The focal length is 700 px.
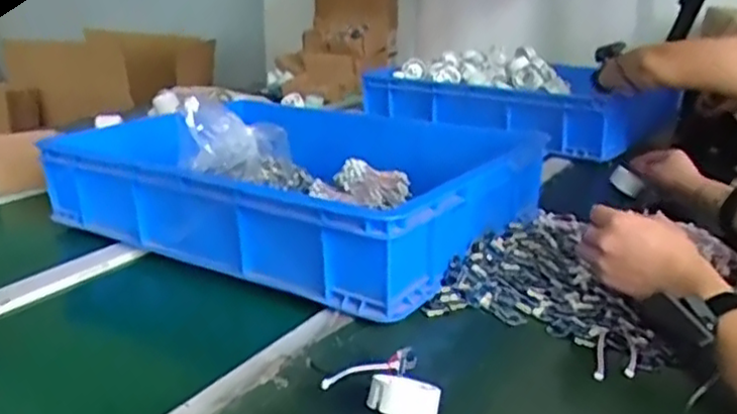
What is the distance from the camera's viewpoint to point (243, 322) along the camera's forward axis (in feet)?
3.006

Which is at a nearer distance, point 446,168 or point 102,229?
point 102,229

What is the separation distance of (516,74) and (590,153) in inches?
16.86

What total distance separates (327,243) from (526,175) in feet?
1.144

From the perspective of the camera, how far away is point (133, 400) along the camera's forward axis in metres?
1.005

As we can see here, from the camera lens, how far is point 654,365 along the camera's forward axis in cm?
65.7

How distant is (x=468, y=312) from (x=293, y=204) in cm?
22.0

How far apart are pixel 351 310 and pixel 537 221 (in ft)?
1.219

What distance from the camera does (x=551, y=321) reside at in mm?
724

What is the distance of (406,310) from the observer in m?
0.714

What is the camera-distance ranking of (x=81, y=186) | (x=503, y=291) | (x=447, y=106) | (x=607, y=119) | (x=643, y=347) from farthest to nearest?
(x=447, y=106) → (x=607, y=119) → (x=81, y=186) → (x=503, y=291) → (x=643, y=347)

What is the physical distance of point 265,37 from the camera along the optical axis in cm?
282.0

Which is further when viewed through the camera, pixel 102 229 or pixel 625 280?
pixel 102 229

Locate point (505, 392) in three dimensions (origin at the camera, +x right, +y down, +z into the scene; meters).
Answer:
(0.117, 0.158, 0.595)

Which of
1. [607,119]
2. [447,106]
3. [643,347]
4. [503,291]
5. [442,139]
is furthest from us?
[447,106]

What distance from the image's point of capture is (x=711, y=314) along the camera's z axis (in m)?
0.578

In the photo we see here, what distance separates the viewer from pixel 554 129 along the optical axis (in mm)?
1351

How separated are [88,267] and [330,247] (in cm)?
33.2

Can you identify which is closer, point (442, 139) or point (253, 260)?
point (253, 260)

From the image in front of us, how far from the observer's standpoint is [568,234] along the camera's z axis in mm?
930

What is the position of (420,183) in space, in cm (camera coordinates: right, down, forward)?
(8.5, -3.9, 113.8)

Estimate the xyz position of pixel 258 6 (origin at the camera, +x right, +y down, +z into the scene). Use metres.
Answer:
(-0.444, -0.812, 2.825)

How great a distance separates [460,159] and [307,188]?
0.793ft
